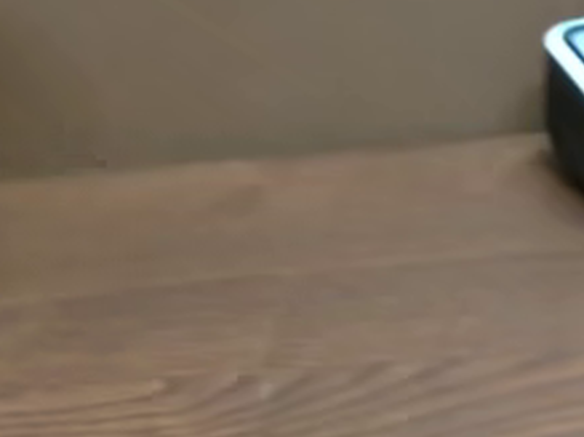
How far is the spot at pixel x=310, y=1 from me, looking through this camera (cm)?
Depth: 59.5 centimeters.

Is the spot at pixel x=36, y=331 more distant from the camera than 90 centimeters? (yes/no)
No

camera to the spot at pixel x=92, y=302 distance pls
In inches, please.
It's roughly 18.9 inches from the lens.

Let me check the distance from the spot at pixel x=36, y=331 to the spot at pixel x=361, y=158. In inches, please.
Estimated: 10.2 inches.

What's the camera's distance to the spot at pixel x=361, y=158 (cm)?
It's 60.9 centimeters away.

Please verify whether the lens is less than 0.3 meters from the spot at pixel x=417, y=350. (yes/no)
No

